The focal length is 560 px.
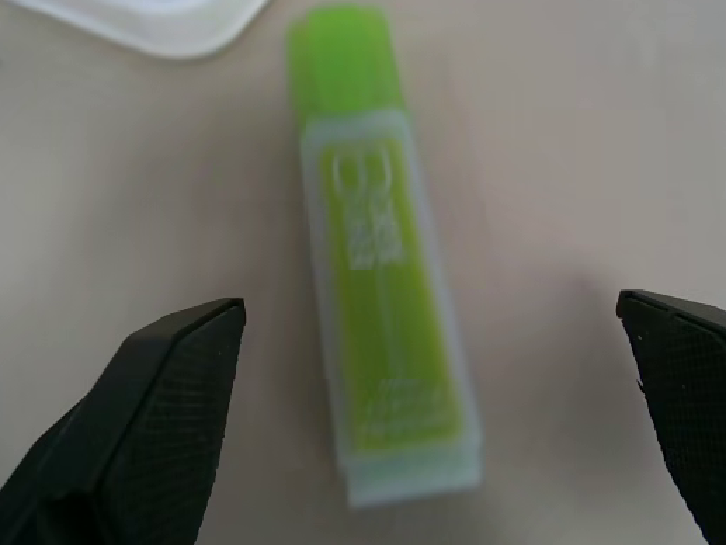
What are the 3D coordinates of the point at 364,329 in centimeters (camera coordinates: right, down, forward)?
(0.0, 1.1, 10.4)

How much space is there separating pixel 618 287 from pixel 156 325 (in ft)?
0.307

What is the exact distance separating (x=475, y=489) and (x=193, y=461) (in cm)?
5.4

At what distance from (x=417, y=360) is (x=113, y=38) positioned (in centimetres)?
12.9

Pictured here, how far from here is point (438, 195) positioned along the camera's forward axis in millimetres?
130

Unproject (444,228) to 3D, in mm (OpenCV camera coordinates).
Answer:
(19, -10, 127)

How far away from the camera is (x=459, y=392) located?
3.91 inches

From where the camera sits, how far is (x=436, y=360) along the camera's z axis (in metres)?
0.101

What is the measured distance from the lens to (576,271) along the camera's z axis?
12.0 cm

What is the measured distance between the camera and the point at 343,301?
0.354 ft

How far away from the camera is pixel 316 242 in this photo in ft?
0.380

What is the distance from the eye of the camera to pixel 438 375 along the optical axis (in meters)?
0.100

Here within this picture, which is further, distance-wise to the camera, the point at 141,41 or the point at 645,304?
the point at 141,41

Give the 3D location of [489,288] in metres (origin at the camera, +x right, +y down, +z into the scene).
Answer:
(0.028, 0.004, 0.121)

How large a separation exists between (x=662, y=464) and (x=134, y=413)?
0.287ft

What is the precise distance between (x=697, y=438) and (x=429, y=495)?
0.048 metres

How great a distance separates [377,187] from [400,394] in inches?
1.71

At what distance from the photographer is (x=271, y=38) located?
157 mm

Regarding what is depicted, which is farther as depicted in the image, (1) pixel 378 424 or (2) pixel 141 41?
(2) pixel 141 41

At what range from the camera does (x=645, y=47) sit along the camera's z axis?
0.149 meters
